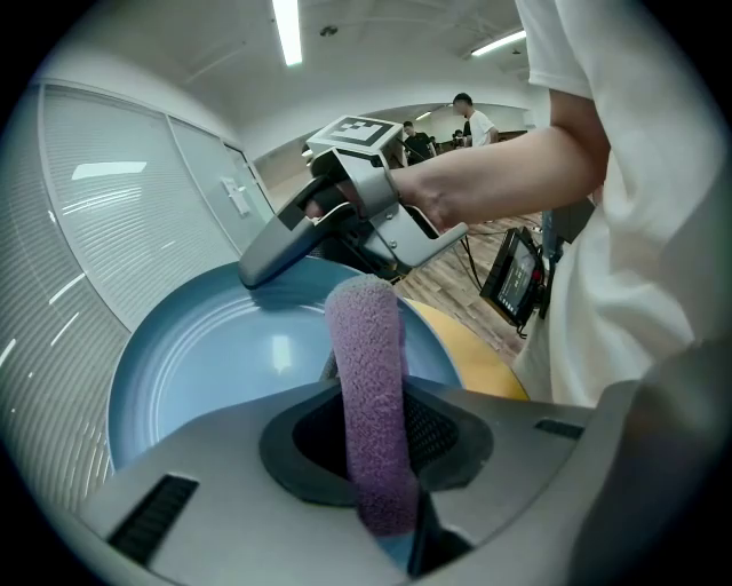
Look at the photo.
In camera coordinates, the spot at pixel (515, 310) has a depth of 0.206 metres.
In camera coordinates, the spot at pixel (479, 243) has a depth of 1.930 metres.
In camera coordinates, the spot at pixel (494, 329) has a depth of 1.101 metres.
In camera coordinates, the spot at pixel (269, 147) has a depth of 2.275 metres.
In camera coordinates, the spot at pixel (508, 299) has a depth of 0.207 metres.
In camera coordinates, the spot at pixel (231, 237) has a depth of 1.224 metres.
